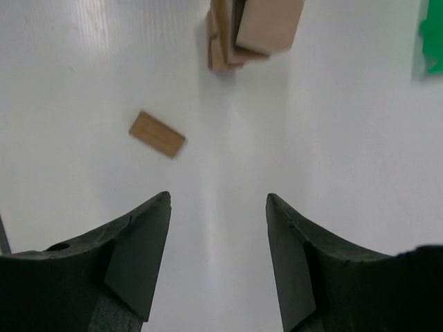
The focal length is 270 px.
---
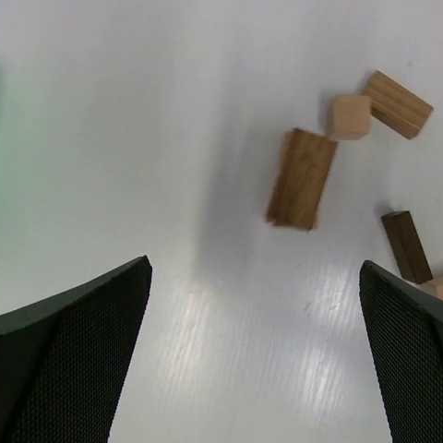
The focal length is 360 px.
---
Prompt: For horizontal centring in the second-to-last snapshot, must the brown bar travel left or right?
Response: Right.

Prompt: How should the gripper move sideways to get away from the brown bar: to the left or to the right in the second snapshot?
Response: Left.

